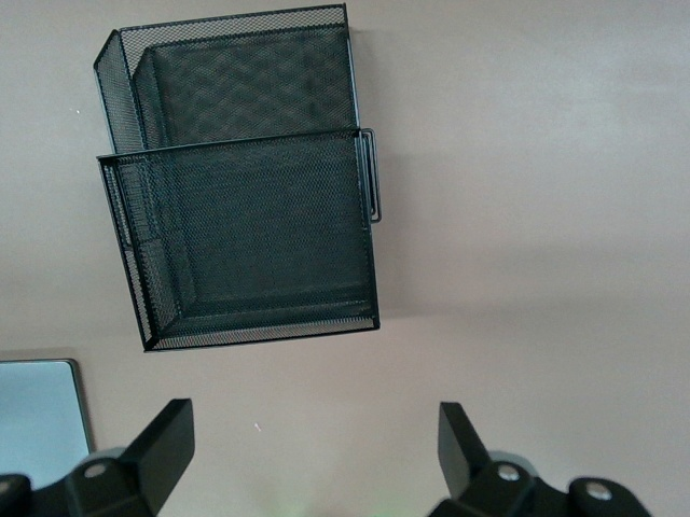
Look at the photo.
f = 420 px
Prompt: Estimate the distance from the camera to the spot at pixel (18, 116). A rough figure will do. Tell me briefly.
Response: Around 52cm.

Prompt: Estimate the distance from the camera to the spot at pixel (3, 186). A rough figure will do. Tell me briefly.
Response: Around 54cm.

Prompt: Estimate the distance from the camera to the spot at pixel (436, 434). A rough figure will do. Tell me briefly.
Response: Around 62cm.

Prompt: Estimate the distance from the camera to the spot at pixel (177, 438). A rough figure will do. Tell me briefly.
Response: Around 14cm.

